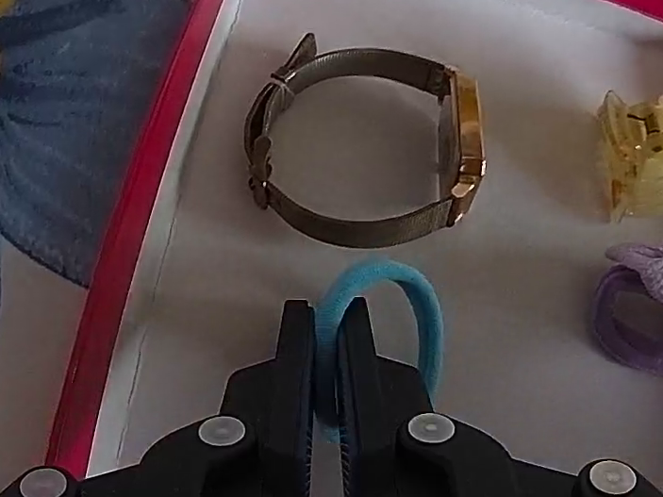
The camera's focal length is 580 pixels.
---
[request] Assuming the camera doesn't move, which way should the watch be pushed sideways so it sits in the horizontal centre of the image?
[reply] Left.
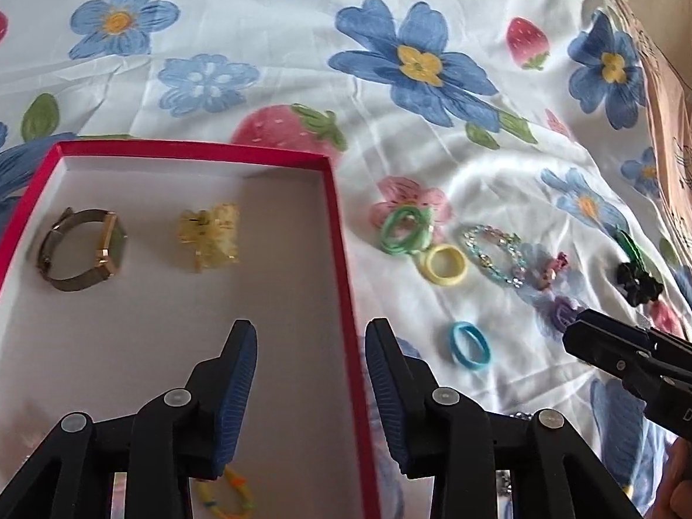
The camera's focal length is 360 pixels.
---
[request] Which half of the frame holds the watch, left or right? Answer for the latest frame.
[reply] Left.
